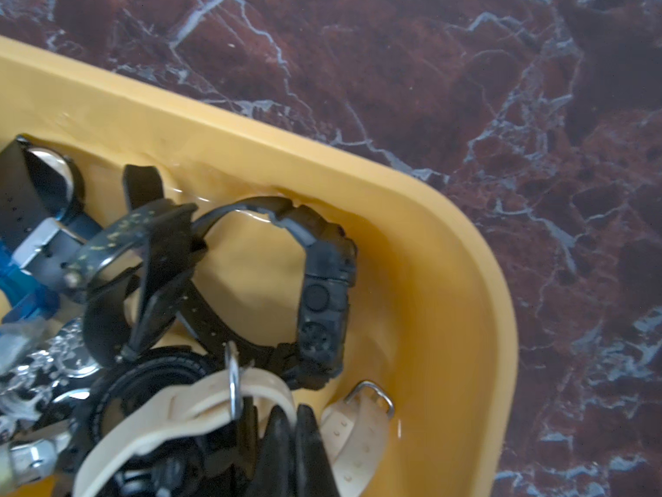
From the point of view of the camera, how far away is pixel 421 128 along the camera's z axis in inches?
6.46

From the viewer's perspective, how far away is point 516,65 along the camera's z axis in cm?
17.3

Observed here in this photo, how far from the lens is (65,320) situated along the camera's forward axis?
0.126 m

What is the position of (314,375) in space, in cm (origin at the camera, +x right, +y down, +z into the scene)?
(-0.7, 4.2, 10.5)

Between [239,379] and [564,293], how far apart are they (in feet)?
0.562

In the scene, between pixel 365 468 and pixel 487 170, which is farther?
pixel 487 170

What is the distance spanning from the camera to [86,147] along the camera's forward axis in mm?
129

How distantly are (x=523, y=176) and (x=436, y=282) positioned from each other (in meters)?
0.096

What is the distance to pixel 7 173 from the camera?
0.363ft

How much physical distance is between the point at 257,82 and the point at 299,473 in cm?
15.9

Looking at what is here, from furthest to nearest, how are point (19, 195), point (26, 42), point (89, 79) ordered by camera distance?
1. point (26, 42)
2. point (19, 195)
3. point (89, 79)

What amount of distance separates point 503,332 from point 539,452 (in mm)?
116

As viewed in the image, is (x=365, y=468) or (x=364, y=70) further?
(x=364, y=70)

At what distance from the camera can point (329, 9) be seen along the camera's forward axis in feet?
0.525

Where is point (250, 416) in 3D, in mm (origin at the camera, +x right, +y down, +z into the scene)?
(-25, 47, 86)

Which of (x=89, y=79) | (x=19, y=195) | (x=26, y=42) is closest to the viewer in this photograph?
(x=89, y=79)

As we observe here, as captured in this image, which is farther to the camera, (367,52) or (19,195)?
(367,52)

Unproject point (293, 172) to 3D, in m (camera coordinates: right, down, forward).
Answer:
(-0.013, -0.023, 0.097)

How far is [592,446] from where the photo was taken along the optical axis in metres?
0.168

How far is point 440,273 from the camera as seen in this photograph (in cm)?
10.8

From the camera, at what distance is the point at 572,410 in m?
0.168

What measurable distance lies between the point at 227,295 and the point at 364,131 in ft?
0.347

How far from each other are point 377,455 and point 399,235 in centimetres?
7.7
